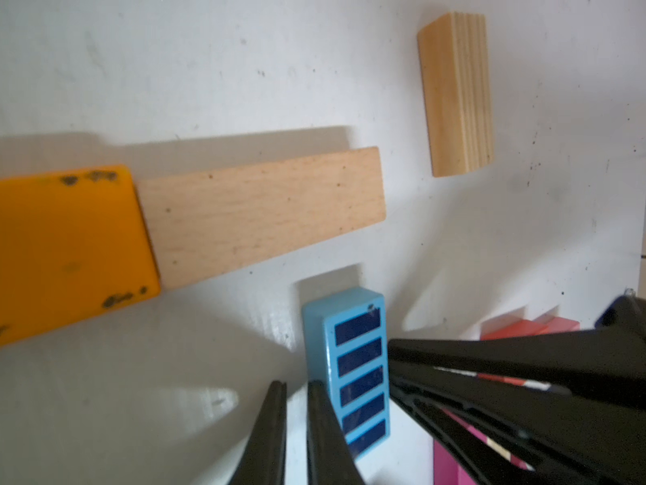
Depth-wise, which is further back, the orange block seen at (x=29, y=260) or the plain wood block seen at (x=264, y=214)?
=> The plain wood block is the farther one.
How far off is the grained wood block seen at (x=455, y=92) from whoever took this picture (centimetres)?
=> Around 11.0 centimetres.
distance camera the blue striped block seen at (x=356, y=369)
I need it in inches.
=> Approximately 3.7 inches.
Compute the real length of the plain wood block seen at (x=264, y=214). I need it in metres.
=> About 0.072 metres, I think.
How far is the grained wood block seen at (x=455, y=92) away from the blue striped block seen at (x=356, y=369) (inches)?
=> Straight line: 4.3 inches.
